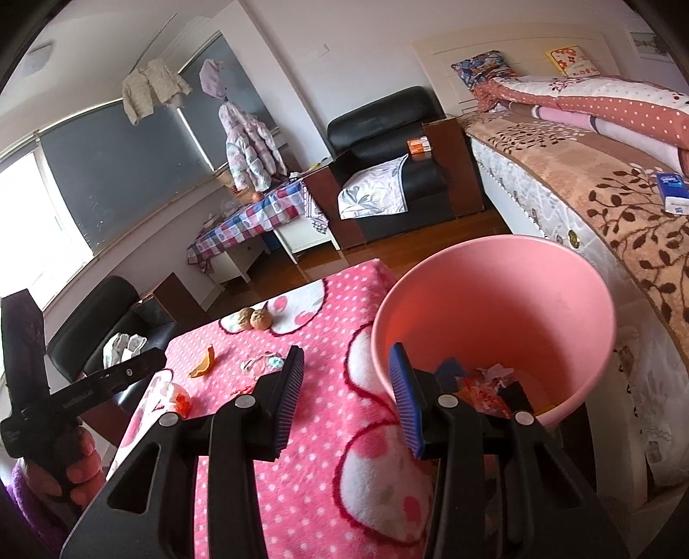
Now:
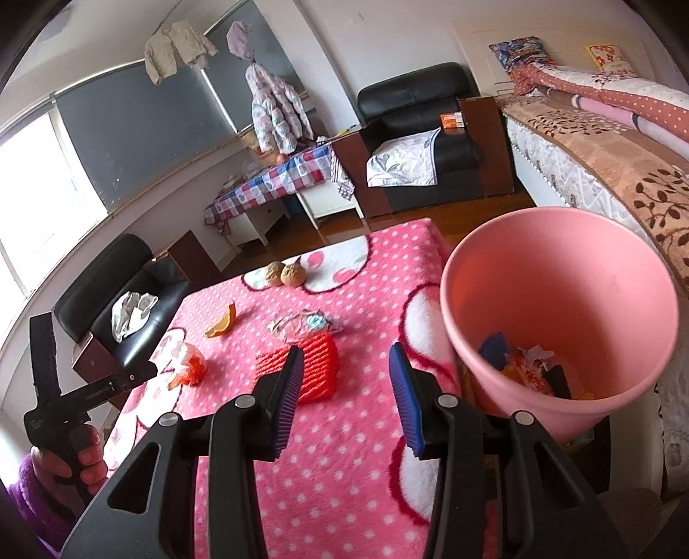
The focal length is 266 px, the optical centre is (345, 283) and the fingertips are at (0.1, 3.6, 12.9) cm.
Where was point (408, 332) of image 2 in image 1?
[350, 368]
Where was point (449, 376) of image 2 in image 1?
[384, 403]
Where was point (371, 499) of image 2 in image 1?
[320, 506]
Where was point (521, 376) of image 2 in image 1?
[471, 397]
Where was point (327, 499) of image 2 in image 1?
[287, 507]
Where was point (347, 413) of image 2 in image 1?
[302, 438]
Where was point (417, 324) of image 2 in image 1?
[357, 360]
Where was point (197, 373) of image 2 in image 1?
[184, 409]
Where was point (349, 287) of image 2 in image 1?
[307, 328]
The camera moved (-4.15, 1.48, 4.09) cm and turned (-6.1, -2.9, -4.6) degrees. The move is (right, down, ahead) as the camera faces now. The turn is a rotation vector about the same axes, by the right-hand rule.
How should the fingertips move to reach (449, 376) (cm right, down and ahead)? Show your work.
Match in image 1: (384, 403)
Lens distortion: too large to triangulate
Depth by eye ≈ 17.9 cm
Right of the camera ≈ 7.7 cm
Down from the camera ≈ 6.9 cm
Offset = (right, down, depth) - fingertips = (7.7, 6.9, 17.9) - (0.1, 3.6, 12.9) = (7.6, 3.3, 5.0) cm
Is that point where the fingertips would close? no
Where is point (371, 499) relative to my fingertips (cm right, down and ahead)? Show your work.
Match in image 1: (320, 506)
Lens distortion: too large to triangulate
Depth by eye ≈ 12.8 cm
Right of the camera ≈ 1.7 cm
Down from the camera ≈ 13.9 cm
Offset = (right, down, depth) - fingertips = (1.7, 13.9, 12.8) - (0.1, 3.6, 12.9) = (1.6, 10.3, -0.1) cm
Is that point where the fingertips would close? no
